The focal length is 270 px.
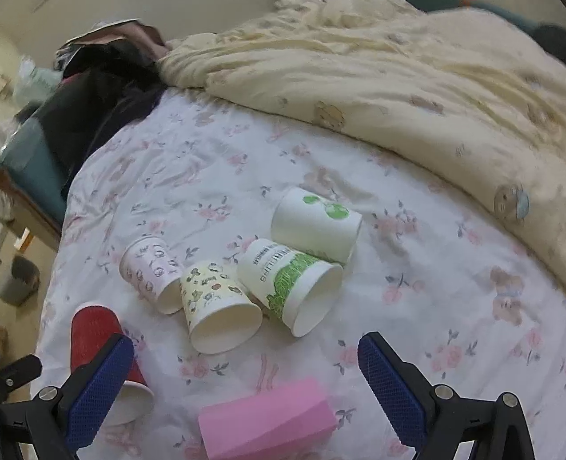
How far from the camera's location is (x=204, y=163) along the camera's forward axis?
43.5 cm

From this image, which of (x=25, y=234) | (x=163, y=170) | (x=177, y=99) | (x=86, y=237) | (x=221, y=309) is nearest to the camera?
(x=221, y=309)

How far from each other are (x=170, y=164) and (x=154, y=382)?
35.9 cm

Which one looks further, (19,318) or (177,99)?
(19,318)

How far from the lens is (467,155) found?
26.0 centimetres

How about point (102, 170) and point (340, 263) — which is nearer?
point (340, 263)

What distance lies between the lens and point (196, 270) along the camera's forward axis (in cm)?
24.8

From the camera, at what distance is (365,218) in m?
0.31

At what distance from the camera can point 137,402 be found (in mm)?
208

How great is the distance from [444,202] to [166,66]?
852 millimetres

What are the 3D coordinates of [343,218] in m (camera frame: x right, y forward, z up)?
(0.057, 0.255, 0.011)

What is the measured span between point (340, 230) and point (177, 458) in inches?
10.69

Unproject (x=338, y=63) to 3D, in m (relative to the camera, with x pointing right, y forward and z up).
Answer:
(0.104, 0.406, 0.289)

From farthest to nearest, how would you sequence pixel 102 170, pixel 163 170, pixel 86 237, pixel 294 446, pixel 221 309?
pixel 102 170 > pixel 163 170 > pixel 86 237 > pixel 221 309 > pixel 294 446

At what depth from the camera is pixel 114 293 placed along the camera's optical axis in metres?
0.31

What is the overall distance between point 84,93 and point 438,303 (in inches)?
37.05

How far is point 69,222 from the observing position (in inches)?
15.88

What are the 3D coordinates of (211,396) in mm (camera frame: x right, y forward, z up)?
(-64, 217, -157)

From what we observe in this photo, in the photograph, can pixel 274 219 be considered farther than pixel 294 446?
Yes

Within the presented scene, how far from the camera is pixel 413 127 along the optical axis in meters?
0.30

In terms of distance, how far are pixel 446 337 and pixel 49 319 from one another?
19.44 inches

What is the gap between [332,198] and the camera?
33.9 centimetres

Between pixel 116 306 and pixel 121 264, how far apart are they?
0.08m
